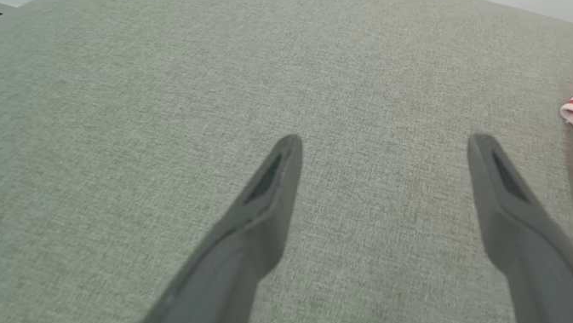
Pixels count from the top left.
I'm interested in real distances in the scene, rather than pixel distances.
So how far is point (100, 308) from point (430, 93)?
about 201 mm
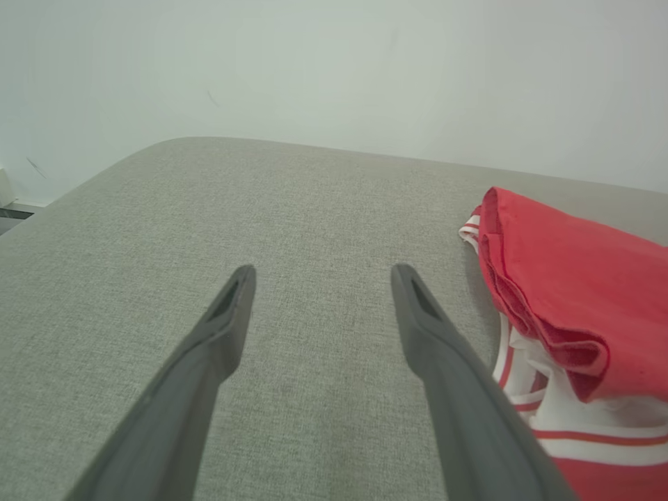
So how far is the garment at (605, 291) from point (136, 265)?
about 323 mm
